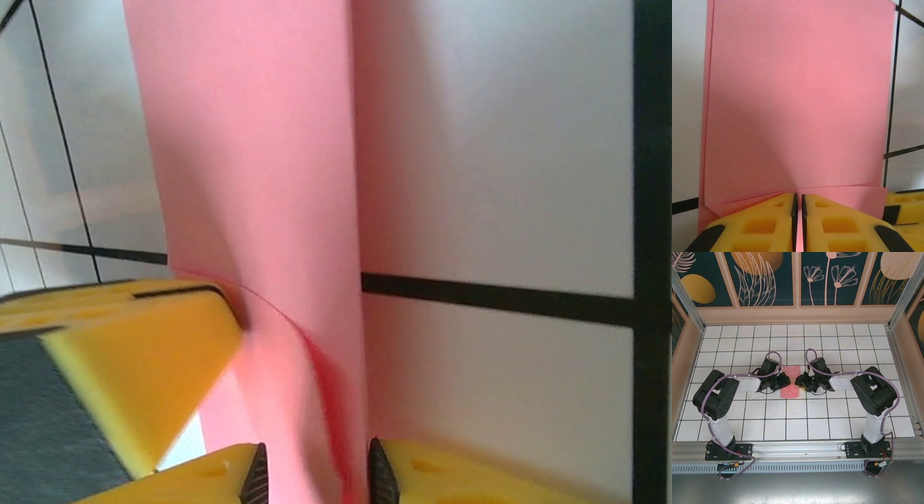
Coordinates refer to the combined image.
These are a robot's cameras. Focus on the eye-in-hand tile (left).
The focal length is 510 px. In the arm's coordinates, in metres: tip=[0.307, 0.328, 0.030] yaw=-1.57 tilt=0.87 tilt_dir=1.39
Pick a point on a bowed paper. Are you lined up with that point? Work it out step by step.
Bowed paper: pixel (256, 159)
Where the gripper would land if lowered vertically: (362, 440)
Error right in the picture ~ -0.030 m
Error up in the picture ~ 0.053 m
Picture right, in the arm's axes = (cos(yaw), sin(yaw)) = (cos(-1.57), sin(-1.57)) = (0.001, -1.000)
Picture up, in the arm's axes = (-sin(yaw), cos(yaw)) = (1.000, 0.001)
Move = error right * picture right + error up * picture up = -0.030 * (0.001, -1.000) + 0.053 * (1.000, 0.001) = (0.053, 0.030) m
New position = tip + move = (0.307, 0.328) + (0.053, 0.030) = (0.360, 0.358) m
Length of the move = sqrt(0.053**2 + 0.030**2) = 0.061 m
Lined up (within 0.02 m)? 0.061 >= 0.02, so no
